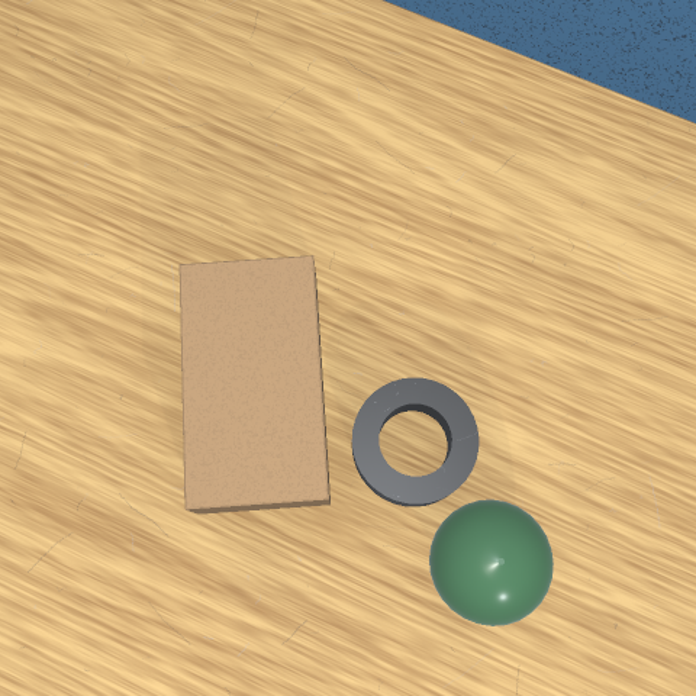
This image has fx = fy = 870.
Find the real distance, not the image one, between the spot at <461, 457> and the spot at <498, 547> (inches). 2.0 inches
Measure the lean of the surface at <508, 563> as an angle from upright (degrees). 83°
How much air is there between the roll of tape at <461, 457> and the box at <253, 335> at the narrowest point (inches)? 0.4 inches
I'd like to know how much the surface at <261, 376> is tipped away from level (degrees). 0°
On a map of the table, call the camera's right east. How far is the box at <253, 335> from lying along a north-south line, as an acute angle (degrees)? 3°
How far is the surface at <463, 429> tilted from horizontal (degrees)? 0°
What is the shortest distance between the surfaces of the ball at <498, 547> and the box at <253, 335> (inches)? 1.8 inches
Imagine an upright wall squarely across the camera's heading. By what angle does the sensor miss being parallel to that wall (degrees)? 76°
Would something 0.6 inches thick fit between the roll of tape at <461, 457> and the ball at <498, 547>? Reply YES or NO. NO
